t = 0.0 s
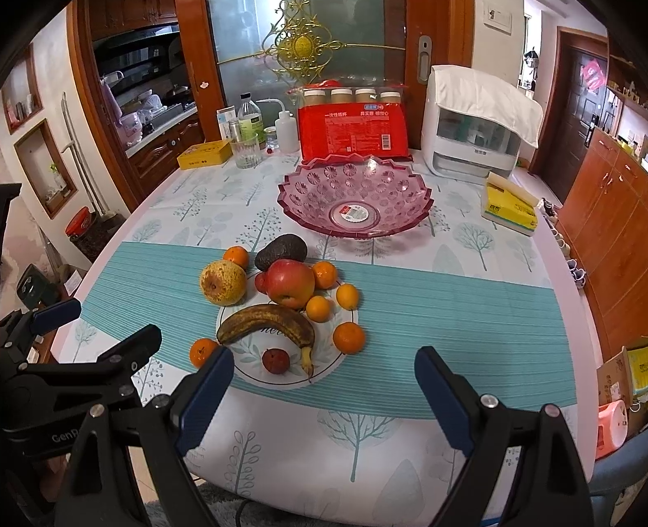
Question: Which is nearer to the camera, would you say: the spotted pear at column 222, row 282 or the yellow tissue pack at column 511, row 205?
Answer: The spotted pear

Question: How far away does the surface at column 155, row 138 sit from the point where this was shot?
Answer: 1232mm

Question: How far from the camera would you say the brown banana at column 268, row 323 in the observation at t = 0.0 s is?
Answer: 313mm

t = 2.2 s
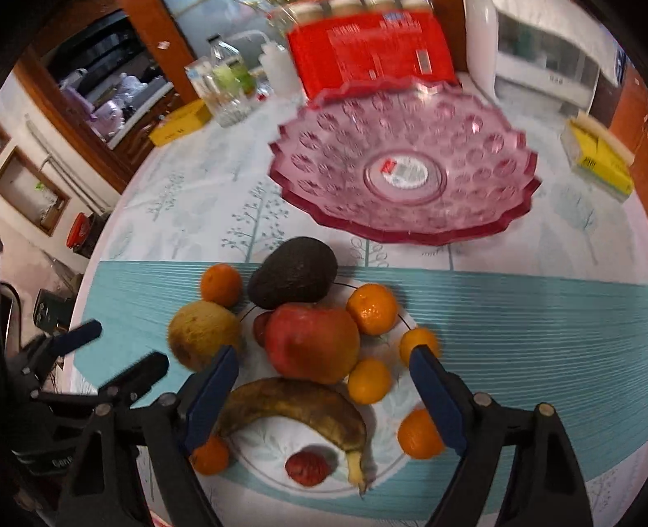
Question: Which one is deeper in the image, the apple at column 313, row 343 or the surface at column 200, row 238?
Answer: The surface at column 200, row 238

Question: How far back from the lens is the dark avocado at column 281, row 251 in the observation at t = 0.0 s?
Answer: 358mm

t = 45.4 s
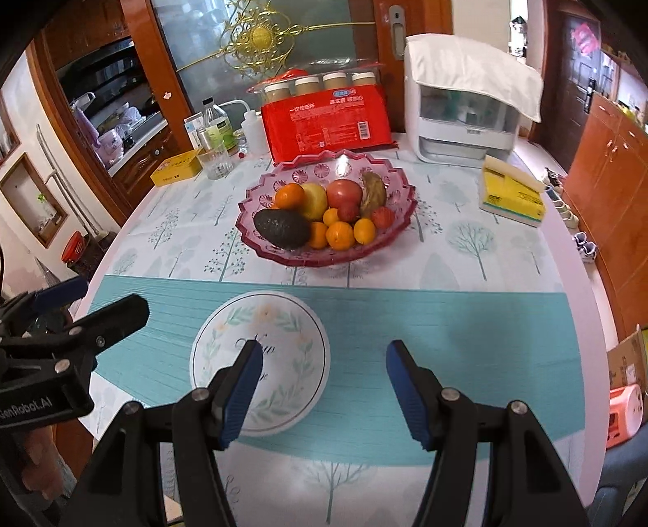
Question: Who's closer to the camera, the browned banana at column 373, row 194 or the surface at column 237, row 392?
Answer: The surface at column 237, row 392

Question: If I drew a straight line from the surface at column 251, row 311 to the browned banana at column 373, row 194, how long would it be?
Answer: 252mm

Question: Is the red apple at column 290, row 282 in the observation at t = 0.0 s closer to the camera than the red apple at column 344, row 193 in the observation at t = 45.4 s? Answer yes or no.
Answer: Yes

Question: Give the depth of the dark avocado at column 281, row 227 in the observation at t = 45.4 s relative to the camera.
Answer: 331mm

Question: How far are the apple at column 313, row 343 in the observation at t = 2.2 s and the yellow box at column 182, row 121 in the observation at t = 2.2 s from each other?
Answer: 598mm

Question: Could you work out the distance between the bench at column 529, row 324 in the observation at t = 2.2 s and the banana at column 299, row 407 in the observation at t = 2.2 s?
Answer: 210mm

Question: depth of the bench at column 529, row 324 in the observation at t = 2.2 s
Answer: 165mm

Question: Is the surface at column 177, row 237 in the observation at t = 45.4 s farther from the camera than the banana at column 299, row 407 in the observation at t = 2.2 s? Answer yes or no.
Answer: Yes

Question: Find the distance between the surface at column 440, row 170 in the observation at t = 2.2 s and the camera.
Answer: 259mm

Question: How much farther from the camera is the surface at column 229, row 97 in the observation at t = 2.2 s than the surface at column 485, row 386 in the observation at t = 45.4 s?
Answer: 158mm

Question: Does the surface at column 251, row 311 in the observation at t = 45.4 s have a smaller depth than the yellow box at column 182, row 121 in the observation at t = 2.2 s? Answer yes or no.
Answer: Yes

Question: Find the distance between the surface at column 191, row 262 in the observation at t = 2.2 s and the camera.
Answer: 286mm

